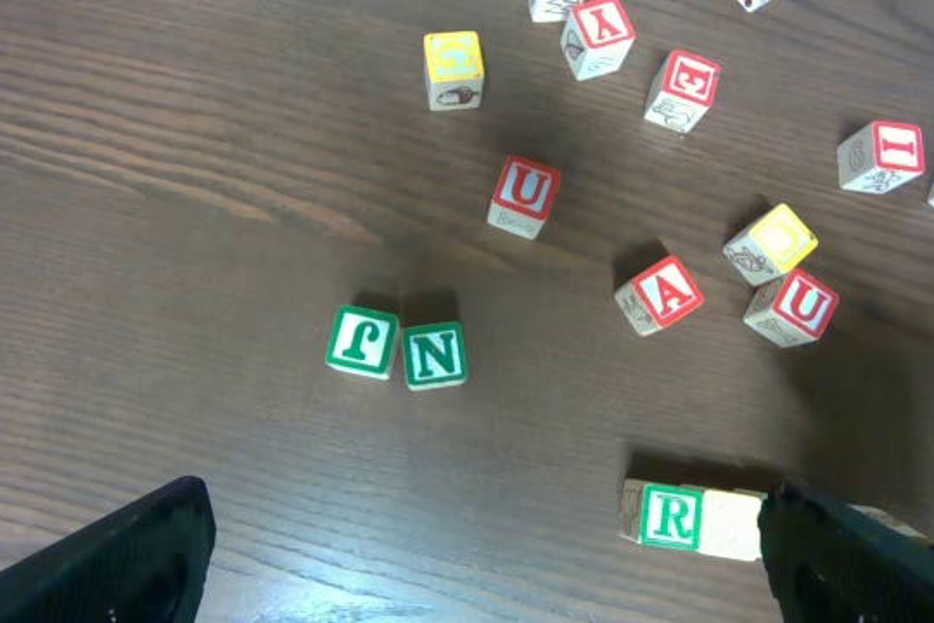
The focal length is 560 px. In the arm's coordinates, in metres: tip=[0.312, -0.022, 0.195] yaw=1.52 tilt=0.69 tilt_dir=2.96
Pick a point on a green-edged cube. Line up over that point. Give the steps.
Green-edged cube: pixel (659, 509)
Spot straight below the gripper: (434, 466)
Offset right in the picture ~ 0.108 m
Offset up in the picture ~ -0.019 m
Picture right, in the arm's axes = (cos(yaw), sin(yaw)) = (cos(1.52), sin(1.52)) = (0.051, 0.999)
Picture up, in the arm's axes = (-sin(yaw), cos(yaw)) = (-0.999, 0.051)
Move = offset right * picture right + offset up * picture up = 0.108 * (0.051, 0.999) + (-0.019) * (-0.999, 0.051) = (0.024, 0.107) m
Target = tip + move = (0.312, -0.022) + (0.024, 0.107) = (0.336, 0.085) m
Length of the move = sqrt(0.024**2 + 0.107**2) = 0.110 m
Lined up before the move (within 0.02 m)? 0.110 >= 0.02, so no
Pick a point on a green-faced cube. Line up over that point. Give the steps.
Green-faced cube: pixel (364, 331)
Spot straight below the gripper: (434, 466)
Offset right in the picture ~ -0.037 m
Offset up in the picture ~ 0.064 m
Picture right, in the arm's axes = (cos(yaw), sin(yaw)) = (cos(1.52), sin(1.52)) = (0.051, 0.999)
Picture up, in the arm's axes = (-sin(yaw), cos(yaw)) = (-0.999, 0.051)
Move = offset right * picture right + offset up * picture up = -0.037 * (0.051, 0.999) + 0.064 * (-0.999, 0.051) = (-0.066, -0.034) m
Target = tip + move = (0.312, -0.022) + (-0.066, -0.034) = (0.246, -0.056) m
Length of the move = sqrt((-0.066)**2 + (-0.034)**2) = 0.074 m
Lined up before the move (within 0.02 m)? 0.074 >= 0.02, so no
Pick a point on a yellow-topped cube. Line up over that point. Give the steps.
Yellow-topped cube: pixel (775, 243)
Spot straight below the gripper: (434, 466)
Offset right in the picture ~ 0.179 m
Offset up in the picture ~ 0.119 m
Picture right, in the arm's axes = (cos(yaw), sin(yaw)) = (cos(1.52), sin(1.52)) = (0.051, 0.999)
Picture up, in the arm's axes = (-sin(yaw), cos(yaw)) = (-0.999, 0.051)
Move = offset right * picture right + offset up * picture up = 0.179 * (0.051, 0.999) + 0.119 * (-0.999, 0.051) = (-0.110, 0.185) m
Target = tip + move = (0.312, -0.022) + (-0.110, 0.185) = (0.202, 0.163) m
Length of the move = sqrt((-0.110)**2 + 0.185**2) = 0.215 m
Lined up before the move (within 0.02 m)? 0.215 >= 0.02, so no
